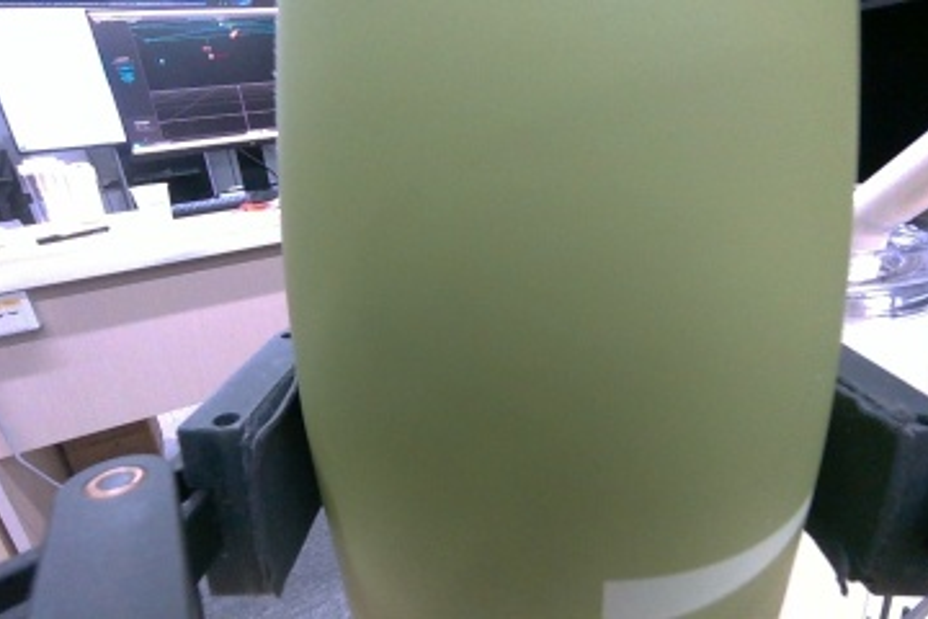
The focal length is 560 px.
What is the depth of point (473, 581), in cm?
6.4
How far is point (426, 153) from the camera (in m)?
0.049
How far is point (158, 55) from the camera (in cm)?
146.0
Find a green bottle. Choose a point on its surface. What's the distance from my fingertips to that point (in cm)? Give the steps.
Where the fingertips would meet: at (550, 341), depth ~ 11.2 cm
Green bottle: at (570, 166), depth ~ 4.7 cm
Ahead = object depth - fingertip depth = 4.7 - 11.2 = -6.5 cm
Right of the fingertips ~ -0.4 cm
Down from the fingertips ~ -1.9 cm
Distance = sqrt(ahead**2 + right**2 + down**2) = sqrt((-6.5)**2 + (-0.4)**2 + (-1.9)**2) = 6.8 cm
